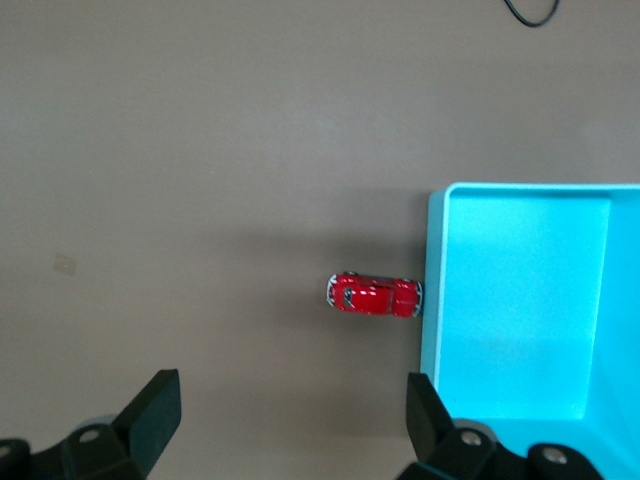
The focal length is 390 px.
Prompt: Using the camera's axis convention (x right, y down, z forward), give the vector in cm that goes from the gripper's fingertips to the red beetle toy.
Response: (4.6, 0.0, 29.2)

